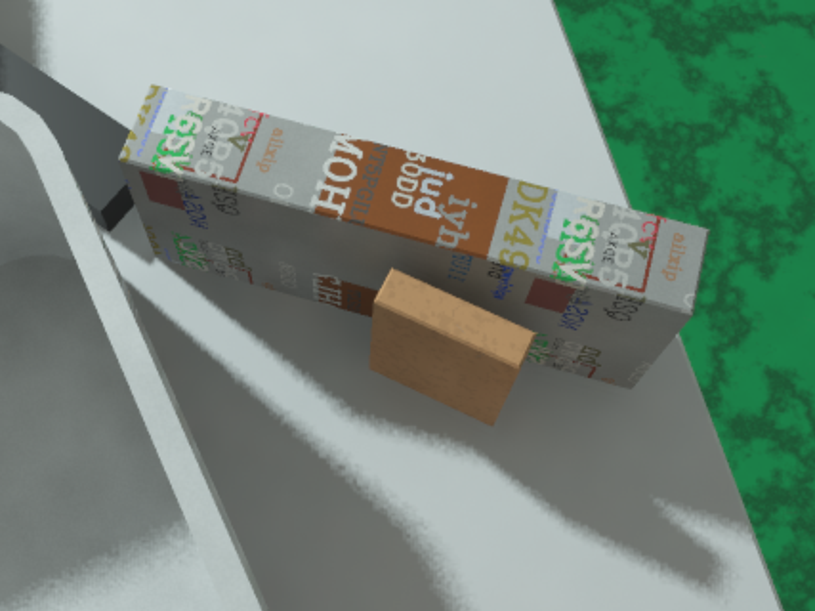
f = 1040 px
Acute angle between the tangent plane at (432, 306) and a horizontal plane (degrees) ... 0 deg
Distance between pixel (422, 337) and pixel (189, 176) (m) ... 0.078 m
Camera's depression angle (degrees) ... 67 deg
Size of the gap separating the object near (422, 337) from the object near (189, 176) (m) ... 0.006 m
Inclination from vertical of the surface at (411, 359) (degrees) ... 0 deg
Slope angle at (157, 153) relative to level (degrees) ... 0 deg
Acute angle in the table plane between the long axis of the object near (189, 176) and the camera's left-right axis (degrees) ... 15 deg
